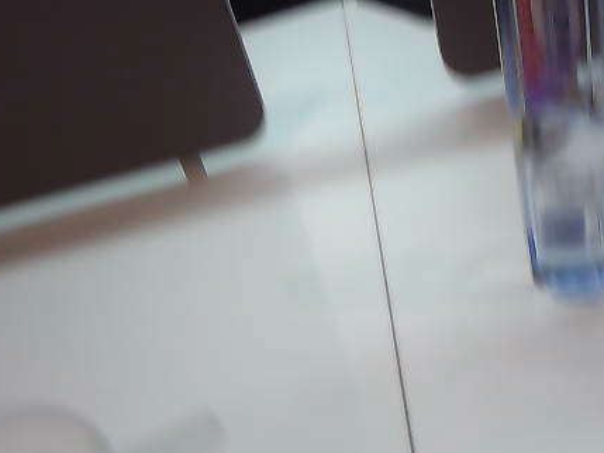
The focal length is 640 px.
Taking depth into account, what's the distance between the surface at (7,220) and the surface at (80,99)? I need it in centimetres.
It comes to 21 centimetres.
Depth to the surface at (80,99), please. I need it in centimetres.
70 centimetres from the camera.
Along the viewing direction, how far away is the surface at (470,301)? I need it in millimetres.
About 422 millimetres from the camera.
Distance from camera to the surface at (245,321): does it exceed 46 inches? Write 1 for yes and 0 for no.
0
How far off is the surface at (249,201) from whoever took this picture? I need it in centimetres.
Somewhere near 66 centimetres.
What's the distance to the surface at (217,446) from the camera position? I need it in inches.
About 15 inches.
